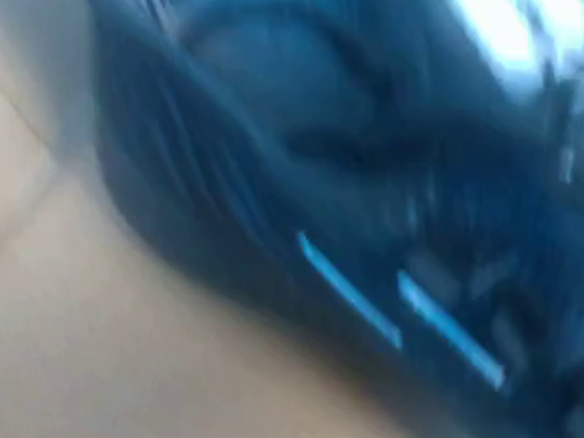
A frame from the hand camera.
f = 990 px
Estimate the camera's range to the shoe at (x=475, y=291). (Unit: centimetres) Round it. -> 23 centimetres
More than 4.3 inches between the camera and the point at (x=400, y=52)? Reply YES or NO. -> YES
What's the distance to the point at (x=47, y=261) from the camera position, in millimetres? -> 265 millimetres
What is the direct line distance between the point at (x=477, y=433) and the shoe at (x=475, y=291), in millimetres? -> 33 millimetres
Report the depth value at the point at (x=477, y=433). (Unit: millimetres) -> 225 millimetres
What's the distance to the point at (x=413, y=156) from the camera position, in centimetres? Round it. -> 25 centimetres
